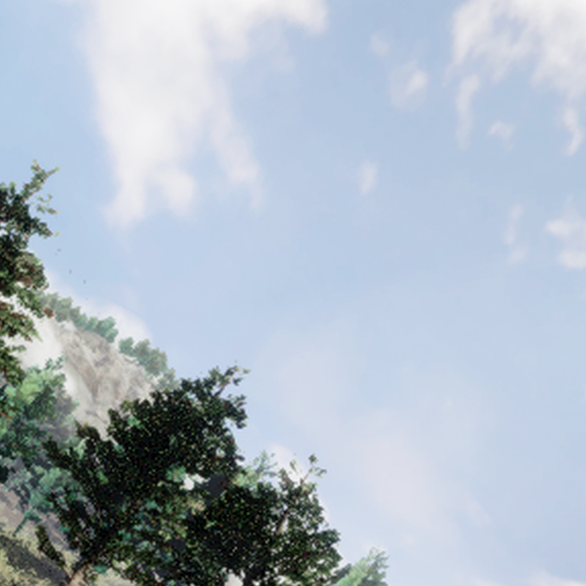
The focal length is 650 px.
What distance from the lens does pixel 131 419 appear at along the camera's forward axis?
30737 mm

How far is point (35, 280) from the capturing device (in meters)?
17.8

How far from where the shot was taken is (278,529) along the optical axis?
44.5 feet

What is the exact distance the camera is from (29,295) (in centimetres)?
1708

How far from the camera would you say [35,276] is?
54.2 ft

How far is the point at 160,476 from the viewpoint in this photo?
72.9ft

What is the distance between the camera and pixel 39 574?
3239 cm
